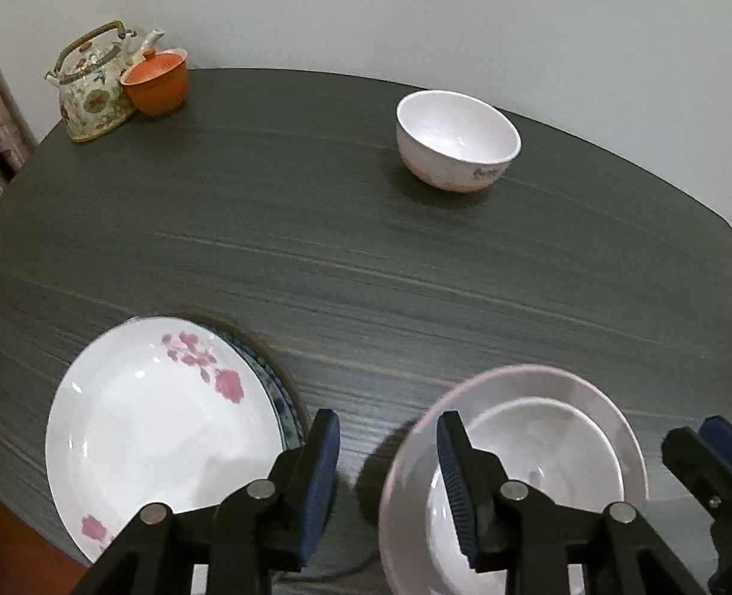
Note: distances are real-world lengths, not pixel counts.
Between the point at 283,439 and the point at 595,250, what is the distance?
0.34 meters

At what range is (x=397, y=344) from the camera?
255 mm

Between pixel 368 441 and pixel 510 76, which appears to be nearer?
pixel 368 441

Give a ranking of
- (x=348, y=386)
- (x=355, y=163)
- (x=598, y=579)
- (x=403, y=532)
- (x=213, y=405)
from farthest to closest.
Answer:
(x=355, y=163) > (x=348, y=386) > (x=213, y=405) > (x=403, y=532) > (x=598, y=579)

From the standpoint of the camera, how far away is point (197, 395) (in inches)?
8.32

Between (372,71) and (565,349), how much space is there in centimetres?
40.6

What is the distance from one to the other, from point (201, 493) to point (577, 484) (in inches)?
8.81

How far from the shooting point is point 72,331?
9.18 inches

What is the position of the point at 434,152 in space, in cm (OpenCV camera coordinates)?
(5.3, -11.5, 27.2)

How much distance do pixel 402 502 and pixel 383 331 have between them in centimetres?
13.7

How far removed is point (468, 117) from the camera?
327 millimetres

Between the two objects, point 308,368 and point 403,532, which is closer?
point 403,532

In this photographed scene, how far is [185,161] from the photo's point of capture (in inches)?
13.02

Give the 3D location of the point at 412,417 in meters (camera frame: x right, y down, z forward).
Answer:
(0.030, 0.078, 0.231)

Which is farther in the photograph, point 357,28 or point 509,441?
point 357,28

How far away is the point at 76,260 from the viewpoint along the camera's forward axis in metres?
0.27

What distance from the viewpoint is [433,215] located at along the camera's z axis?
0.32 m

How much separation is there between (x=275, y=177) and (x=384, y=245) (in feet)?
0.41

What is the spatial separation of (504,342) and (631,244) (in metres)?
0.23

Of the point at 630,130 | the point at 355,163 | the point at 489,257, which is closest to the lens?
the point at 489,257

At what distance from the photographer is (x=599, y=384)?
25.0 cm

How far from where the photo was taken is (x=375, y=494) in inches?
8.08

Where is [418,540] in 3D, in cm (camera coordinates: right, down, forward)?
(2.2, 10.6, 13.4)
